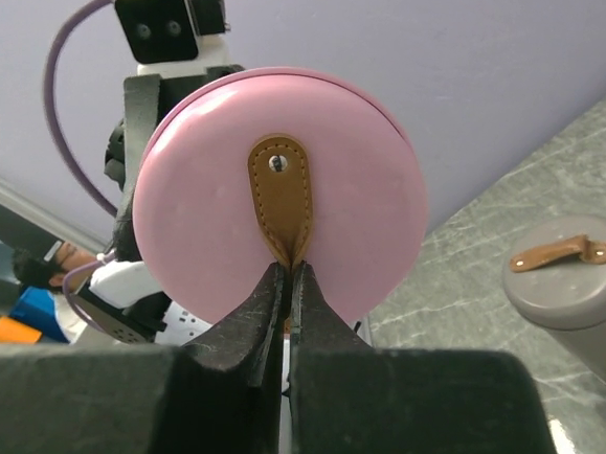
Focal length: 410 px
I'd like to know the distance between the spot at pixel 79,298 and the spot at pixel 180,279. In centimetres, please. roughly 41.5 centimetres
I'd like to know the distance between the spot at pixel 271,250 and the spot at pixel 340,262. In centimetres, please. roughly 2.5 centimetres
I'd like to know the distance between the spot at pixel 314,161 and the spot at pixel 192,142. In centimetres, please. roughly 3.7 centimetres
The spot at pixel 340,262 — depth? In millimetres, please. Close to 145 millimetres.
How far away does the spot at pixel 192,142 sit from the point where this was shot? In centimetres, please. Depth: 12.2 centimetres.
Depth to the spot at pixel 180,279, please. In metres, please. Roughly 0.148 metres.
